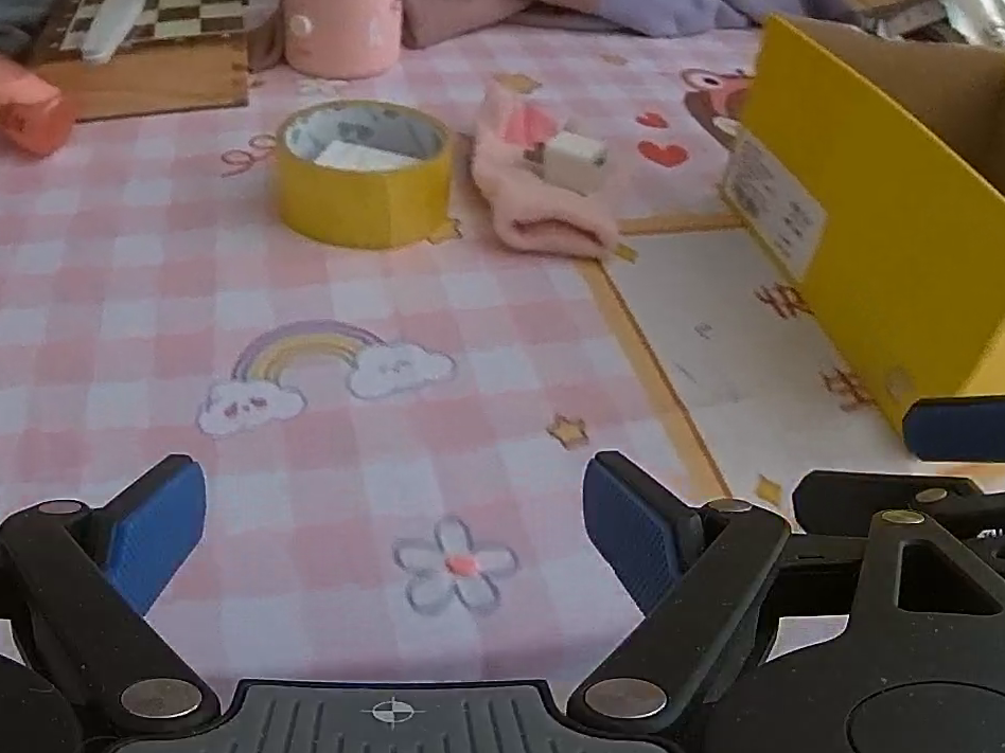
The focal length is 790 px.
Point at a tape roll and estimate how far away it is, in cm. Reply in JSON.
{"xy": [360, 173], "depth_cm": 36.0}
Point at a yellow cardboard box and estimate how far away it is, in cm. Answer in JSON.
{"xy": [967, 226], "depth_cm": 24.9}
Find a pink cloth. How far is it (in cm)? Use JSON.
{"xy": [538, 216], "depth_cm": 37.4}
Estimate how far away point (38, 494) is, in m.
0.257
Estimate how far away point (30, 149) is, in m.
0.434
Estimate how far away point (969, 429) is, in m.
0.171
